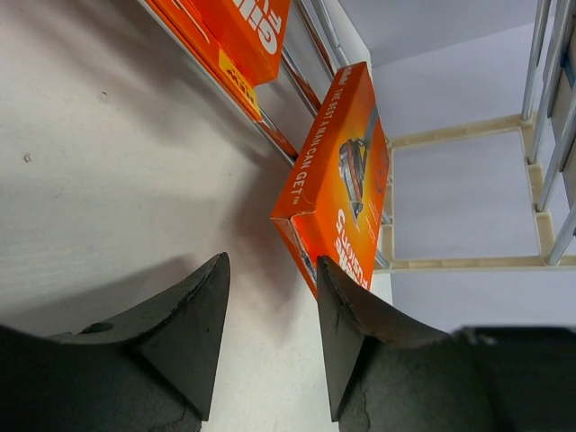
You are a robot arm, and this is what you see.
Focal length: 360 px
What is the separation between the fingertips and the orange cardboard razor box at 327,213? 4.3 cm
